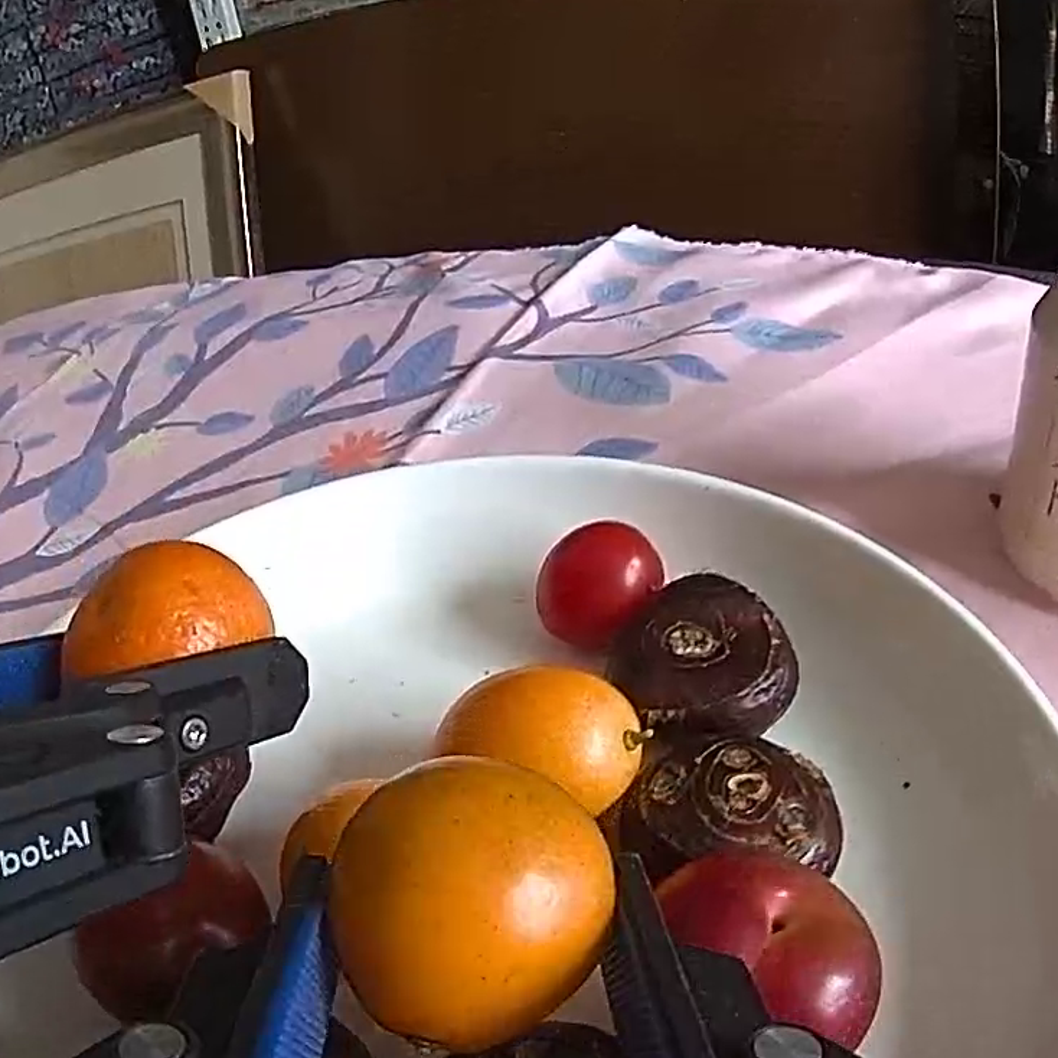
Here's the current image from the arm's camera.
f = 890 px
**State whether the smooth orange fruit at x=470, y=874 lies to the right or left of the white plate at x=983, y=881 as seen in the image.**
Left

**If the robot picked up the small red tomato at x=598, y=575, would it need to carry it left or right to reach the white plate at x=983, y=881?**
Right

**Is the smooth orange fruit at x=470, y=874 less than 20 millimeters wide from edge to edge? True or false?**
False

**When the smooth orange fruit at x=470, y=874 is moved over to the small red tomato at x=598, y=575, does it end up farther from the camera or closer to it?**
Farther

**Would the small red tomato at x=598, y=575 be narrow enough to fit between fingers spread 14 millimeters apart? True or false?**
False

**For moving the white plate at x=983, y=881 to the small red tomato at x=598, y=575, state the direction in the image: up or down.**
Up

